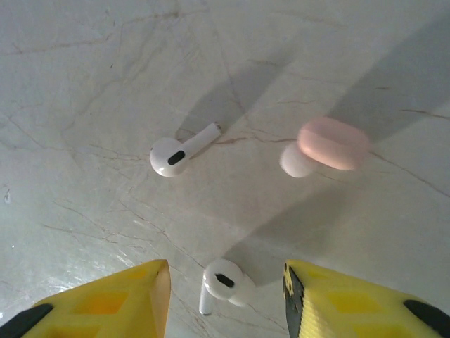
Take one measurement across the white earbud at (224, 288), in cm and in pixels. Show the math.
Physical size ≈ 2.4 cm
Edge pixels: (202, 285), (254, 292)
Size in pixels = sqrt((254 - 202)^2 + (292 - 285)^2) = 52 px
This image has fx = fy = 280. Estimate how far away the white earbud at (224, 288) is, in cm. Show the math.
Distance from the camera = focal length * physical size / size in pixels = 280 * 2.4 / 52 = 12.9 cm
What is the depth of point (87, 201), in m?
0.15
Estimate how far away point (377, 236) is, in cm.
9.6
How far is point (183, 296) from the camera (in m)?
0.14
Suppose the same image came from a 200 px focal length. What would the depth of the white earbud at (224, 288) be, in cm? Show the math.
Distance from the camera = focal length * physical size / size in pixels = 200 * 2.4 / 52 = 9.2 cm
